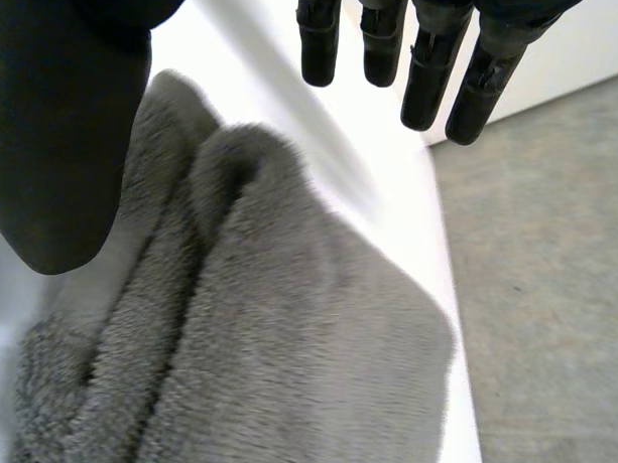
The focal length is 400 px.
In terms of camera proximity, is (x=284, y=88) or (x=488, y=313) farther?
(x=488, y=313)

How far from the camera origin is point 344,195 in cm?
42.1

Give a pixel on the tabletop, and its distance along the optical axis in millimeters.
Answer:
(402, 204), 578 millimeters

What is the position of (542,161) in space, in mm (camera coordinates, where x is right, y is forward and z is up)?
(430, 730, 129)

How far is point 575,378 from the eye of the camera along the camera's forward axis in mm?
561

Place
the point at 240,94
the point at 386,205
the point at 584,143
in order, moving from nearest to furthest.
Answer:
the point at 240,94 → the point at 386,205 → the point at 584,143

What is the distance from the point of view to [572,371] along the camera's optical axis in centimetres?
56.7

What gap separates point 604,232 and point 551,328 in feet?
0.572

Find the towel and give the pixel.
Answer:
(287, 370)

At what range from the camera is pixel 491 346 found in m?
0.641

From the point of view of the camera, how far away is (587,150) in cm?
69.2

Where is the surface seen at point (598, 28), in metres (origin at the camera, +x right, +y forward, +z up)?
(0.477, 0.653, 0.336)

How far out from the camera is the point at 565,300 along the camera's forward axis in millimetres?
611

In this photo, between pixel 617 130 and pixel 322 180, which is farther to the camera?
pixel 617 130

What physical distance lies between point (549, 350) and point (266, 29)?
586 mm

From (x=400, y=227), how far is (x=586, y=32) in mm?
482

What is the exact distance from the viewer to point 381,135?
1.893ft

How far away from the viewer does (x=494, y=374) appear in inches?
24.44

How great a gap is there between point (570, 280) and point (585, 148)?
247 millimetres
